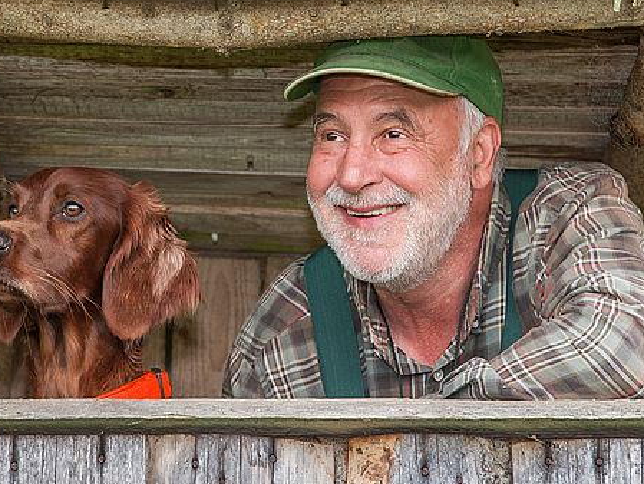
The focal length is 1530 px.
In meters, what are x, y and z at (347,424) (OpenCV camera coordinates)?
(0.05, 0.36, 3.01)

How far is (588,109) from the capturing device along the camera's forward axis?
14.9ft

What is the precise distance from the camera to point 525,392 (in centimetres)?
330

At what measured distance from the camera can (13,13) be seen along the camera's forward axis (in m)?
3.74

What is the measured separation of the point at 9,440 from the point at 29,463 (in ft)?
0.21

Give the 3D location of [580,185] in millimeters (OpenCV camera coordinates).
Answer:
(659, -143, 3918)

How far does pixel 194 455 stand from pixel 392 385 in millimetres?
1058

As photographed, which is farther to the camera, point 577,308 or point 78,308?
point 78,308

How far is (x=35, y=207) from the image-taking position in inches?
175

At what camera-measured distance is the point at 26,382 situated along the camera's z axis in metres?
5.04

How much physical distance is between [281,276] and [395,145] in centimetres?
57

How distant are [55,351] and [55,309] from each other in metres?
0.24

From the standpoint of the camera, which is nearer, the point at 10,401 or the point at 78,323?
the point at 10,401

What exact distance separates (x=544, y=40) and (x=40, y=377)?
182 cm

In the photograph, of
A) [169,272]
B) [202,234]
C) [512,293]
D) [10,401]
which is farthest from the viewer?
[202,234]

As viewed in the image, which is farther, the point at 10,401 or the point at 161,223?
the point at 161,223

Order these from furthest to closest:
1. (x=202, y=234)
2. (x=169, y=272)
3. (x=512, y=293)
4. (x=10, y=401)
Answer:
(x=202, y=234), (x=169, y=272), (x=512, y=293), (x=10, y=401)

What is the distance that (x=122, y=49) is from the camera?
4.26 m

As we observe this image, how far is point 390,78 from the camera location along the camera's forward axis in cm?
386

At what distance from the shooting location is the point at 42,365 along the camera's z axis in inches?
183

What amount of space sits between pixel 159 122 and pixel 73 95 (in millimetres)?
297

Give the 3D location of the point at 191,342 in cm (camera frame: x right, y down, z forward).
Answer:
(-49, 37, 568)

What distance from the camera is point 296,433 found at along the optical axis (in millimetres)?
3115
